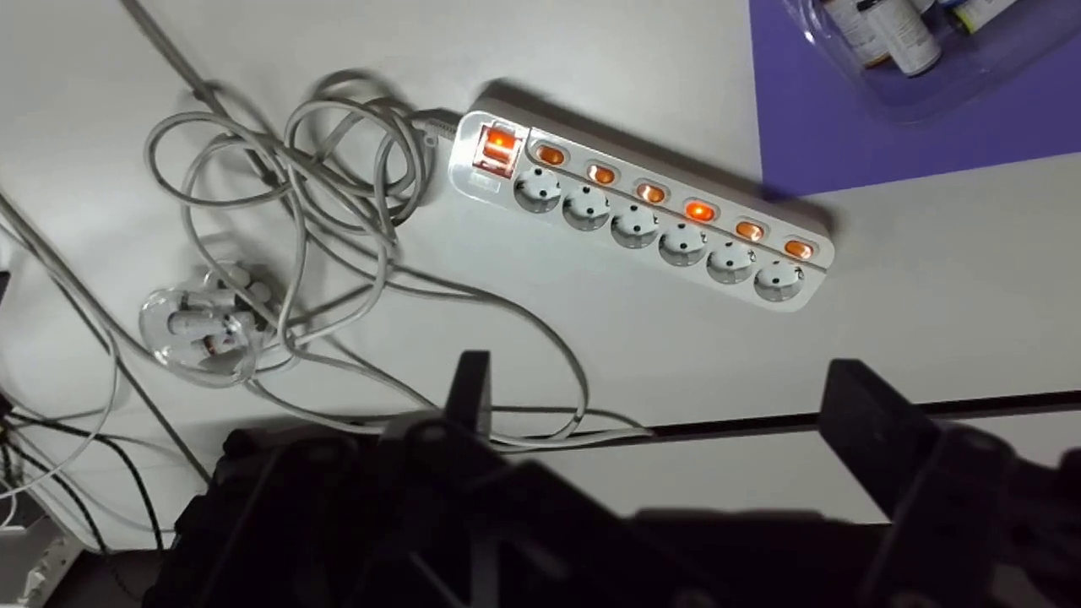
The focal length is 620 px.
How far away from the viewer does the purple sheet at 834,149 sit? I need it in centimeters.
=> around 48.1 cm
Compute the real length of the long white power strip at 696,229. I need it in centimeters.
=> around 31.3 cm
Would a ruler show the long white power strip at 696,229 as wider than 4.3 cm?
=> yes
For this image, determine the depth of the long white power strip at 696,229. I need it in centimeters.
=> around 50.1 cm
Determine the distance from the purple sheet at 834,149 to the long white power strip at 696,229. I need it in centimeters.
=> around 12.0 cm
